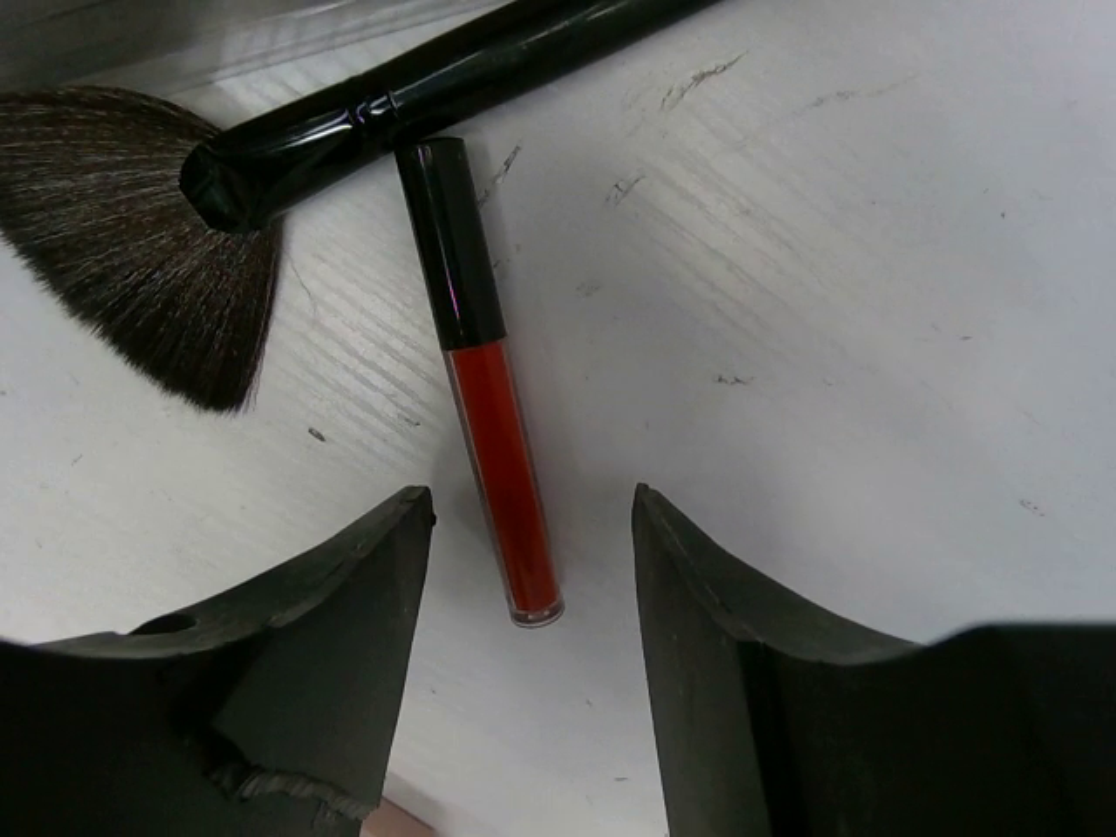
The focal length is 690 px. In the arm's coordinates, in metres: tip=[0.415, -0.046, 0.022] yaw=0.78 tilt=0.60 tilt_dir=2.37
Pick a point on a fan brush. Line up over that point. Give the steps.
Fan brush: pixel (136, 210)
Where the gripper would land: (529, 504)
Error right in the image ≈ -0.075 m
Error up in the image ≈ 0.061 m
Image right, in the arm's axes = (cos(yaw), sin(yaw)) = (cos(0.78), sin(0.78)) = (0.711, 0.703)
Image up, in the arm's axes = (-sin(yaw), cos(yaw)) = (-0.703, 0.711)
Move = error right × image right + error up × image up = -0.075 × (0.711, 0.703) + 0.061 × (-0.703, 0.711) = (-0.096, -0.009) m
Goal = tip + move = (0.415, -0.046) + (-0.096, -0.009) = (0.319, -0.055) m
Distance to move = √((-0.096)² + (-0.009)²) = 0.096 m
Lined up before the move (within 0.02 m)? 0.096 ≥ 0.02, so no
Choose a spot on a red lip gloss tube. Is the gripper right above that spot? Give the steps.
Red lip gloss tube: pixel (436, 173)
Where the gripper would land: (529, 504)
Error right in the image ≈ -0.017 m
Error up in the image ≈ 0.068 m
Image right, in the arm's axes = (cos(yaw), sin(yaw)) = (cos(0.78), sin(0.78)) = (0.711, 0.703)
Image up, in the arm's axes = (-sin(yaw), cos(yaw)) = (-0.703, 0.711)
Move = error right × image right + error up × image up = -0.017 × (0.711, 0.703) + 0.068 × (-0.703, 0.711) = (-0.060, 0.036) m
Goal = tip + move = (0.415, -0.046) + (-0.060, 0.036) = (0.355, -0.010) m
Distance to move = √((-0.060)² + 0.036²) = 0.070 m
Lined up (within 0.02 m)? 0.070 ≥ 0.02, so no
